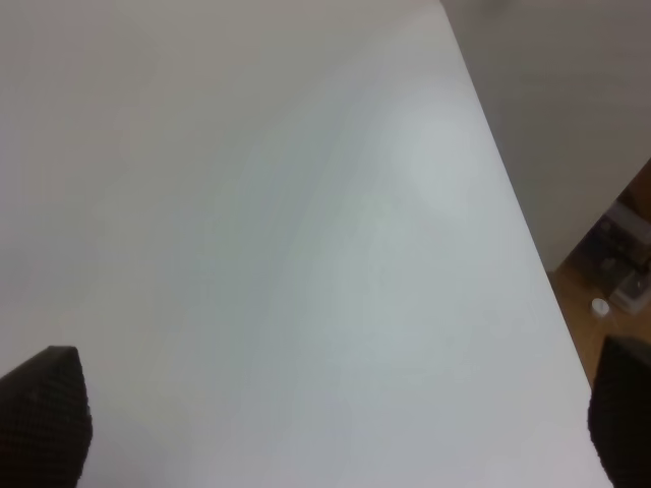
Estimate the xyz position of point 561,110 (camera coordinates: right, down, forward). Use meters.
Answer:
(0.295, -0.170, 0.788)

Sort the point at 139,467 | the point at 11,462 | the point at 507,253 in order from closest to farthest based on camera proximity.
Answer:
the point at 11,462 < the point at 139,467 < the point at 507,253

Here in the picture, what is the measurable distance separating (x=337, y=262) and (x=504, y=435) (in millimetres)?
138

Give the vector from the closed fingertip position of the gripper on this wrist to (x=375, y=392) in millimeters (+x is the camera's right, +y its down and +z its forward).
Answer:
(24, 51, 218)

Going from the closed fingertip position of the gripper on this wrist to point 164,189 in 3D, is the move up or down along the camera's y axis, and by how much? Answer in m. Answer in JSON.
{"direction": "up", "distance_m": 0.066}

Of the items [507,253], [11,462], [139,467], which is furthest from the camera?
[507,253]

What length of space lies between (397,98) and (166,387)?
293 millimetres

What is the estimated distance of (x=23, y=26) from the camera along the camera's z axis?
0.485 metres

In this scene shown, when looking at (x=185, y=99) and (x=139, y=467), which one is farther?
(x=185, y=99)

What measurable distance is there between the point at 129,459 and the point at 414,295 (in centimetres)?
18.4

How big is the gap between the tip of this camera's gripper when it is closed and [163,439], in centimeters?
21.5

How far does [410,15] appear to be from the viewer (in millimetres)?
572

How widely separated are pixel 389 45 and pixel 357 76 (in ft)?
0.184

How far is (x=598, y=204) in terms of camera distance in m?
0.970

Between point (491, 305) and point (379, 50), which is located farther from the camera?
point (379, 50)

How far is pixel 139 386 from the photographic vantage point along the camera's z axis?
32.2 cm

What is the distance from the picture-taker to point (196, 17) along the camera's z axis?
524 mm

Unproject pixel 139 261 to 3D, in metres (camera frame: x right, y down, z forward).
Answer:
(-0.111, 0.010, 0.368)

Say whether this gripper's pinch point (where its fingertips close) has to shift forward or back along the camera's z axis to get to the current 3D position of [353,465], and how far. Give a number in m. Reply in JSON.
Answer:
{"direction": "forward", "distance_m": 0.192}

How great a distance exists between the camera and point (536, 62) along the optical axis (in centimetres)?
72.0

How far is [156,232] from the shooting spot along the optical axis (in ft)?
1.256

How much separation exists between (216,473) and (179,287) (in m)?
0.110

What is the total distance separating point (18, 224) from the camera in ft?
1.221

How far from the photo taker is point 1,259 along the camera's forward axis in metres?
0.356

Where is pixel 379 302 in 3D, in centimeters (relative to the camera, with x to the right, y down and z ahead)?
(3.2, 3.5, 37.5)

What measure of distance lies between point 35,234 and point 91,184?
0.048m

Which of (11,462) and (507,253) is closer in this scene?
(11,462)
